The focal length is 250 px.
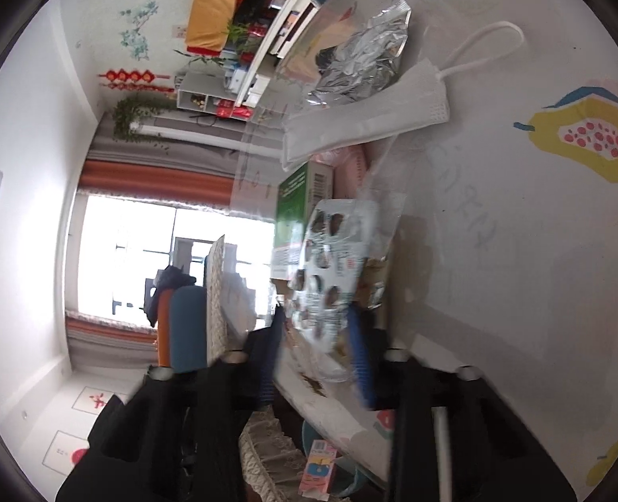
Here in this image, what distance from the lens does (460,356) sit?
0.092 meters

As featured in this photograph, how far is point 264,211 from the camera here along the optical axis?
0.410 metres

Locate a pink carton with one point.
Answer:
(318, 472)

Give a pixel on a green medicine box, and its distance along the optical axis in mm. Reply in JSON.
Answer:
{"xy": [296, 205], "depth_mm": 195}

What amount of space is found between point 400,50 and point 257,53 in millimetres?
2043

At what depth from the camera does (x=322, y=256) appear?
14.2cm

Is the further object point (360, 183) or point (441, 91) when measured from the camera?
point (360, 183)

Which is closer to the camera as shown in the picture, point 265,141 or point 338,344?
point 338,344

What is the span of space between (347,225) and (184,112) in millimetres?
3259

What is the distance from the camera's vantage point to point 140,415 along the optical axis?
0.157ft

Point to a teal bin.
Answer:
(347,479)

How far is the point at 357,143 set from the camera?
15.7 cm

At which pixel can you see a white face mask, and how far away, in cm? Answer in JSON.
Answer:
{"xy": [364, 117], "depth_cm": 15.1}

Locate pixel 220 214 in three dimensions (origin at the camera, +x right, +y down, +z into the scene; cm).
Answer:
(-118.2, -48.0, 308.6)

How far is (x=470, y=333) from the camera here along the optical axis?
0.090 m

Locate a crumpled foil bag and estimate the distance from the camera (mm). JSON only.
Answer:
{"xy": [360, 59], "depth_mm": 158}

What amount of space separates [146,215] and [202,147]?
115.5 centimetres

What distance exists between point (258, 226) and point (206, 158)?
2989 mm

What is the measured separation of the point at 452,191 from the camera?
0.356 feet

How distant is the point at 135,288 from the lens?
101.30 inches

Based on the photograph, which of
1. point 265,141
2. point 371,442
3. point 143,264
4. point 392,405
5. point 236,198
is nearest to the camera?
point 392,405

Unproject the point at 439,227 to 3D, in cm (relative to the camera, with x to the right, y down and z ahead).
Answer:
(6.8, -1.2, 11.4)

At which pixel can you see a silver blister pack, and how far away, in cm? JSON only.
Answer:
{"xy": [331, 262], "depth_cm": 13.8}
